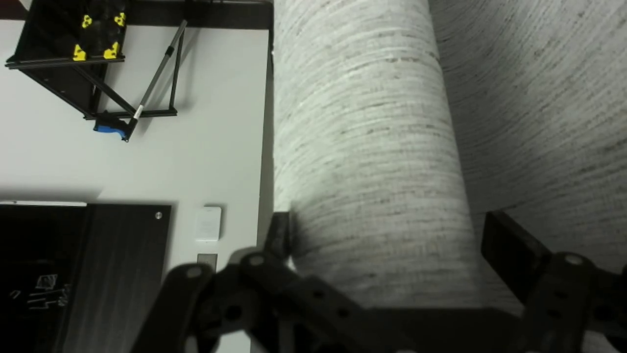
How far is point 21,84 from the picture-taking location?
5.427ft

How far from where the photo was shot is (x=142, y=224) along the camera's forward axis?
4.733 feet

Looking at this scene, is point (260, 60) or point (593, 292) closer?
point (593, 292)

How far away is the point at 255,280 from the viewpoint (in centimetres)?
10.6

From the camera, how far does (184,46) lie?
1.823 metres

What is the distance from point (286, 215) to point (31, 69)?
1.663 meters

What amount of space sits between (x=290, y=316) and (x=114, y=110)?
1.861 meters

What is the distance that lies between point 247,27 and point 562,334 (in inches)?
79.95

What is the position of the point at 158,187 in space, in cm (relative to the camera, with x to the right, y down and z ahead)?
(-65.9, 4.1, 152.0)

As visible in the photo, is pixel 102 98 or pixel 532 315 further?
pixel 102 98

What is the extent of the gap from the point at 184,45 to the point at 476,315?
1999 mm

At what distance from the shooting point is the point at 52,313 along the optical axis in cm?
129.8

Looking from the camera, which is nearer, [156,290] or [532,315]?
[532,315]

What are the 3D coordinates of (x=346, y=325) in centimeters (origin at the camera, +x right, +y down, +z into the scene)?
(0.7, 3.3, 8.1)

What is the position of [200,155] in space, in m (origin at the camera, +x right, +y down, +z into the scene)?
(-0.504, -0.098, 1.585)

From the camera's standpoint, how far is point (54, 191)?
1.487 m

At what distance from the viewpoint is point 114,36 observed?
1.282 metres

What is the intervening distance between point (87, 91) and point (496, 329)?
1965 mm

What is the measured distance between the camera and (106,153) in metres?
1.565

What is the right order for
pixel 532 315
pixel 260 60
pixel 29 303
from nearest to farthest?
pixel 532 315
pixel 29 303
pixel 260 60

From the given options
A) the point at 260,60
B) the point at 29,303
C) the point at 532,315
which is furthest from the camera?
the point at 260,60

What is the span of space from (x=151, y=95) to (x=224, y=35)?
493 millimetres

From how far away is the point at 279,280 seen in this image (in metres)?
0.103
